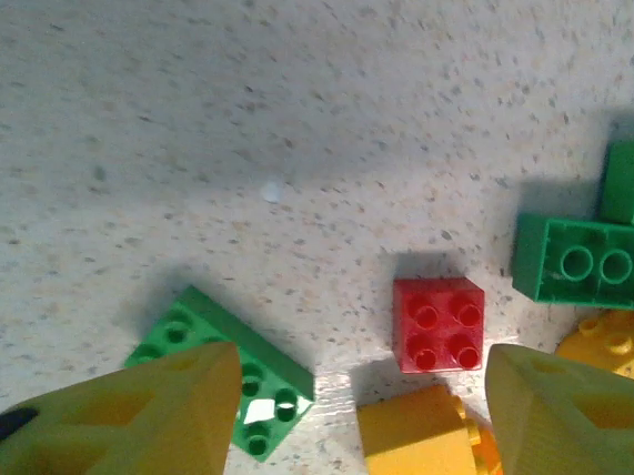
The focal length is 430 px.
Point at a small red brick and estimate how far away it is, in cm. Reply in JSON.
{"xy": [439, 323], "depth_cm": 16.0}
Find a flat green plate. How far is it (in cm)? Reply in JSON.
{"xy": [272, 371], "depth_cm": 15.6}
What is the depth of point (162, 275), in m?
0.167
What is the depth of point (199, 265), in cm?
16.8
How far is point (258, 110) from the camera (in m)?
0.164
